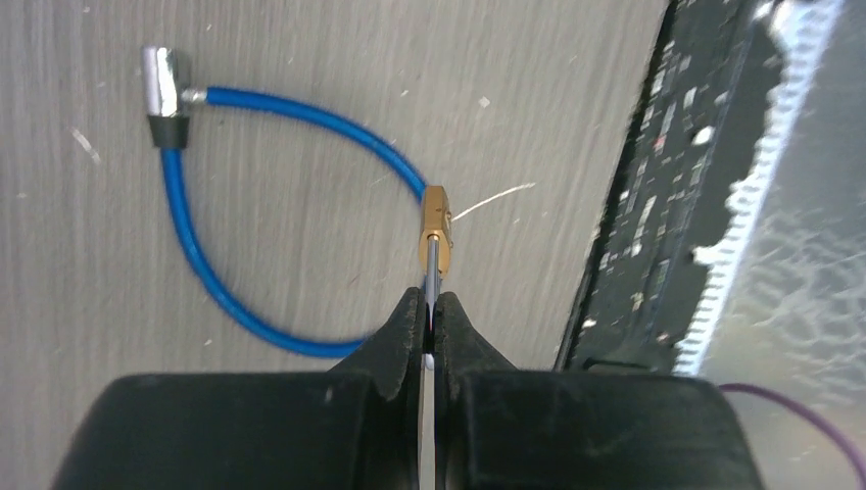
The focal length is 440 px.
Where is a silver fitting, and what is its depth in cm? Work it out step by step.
Pixel: (163, 60)
Edge pixels: (165, 47), (165, 116)
Apparent span = 116 - 47 = 69 px
Actual span ≈ 4.0 cm
Depth = focal length * actual span / apparent span = 440 * 4.0 / 69 = 25.5 cm
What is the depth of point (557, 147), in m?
0.334
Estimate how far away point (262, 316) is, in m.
0.340
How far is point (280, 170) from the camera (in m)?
0.311
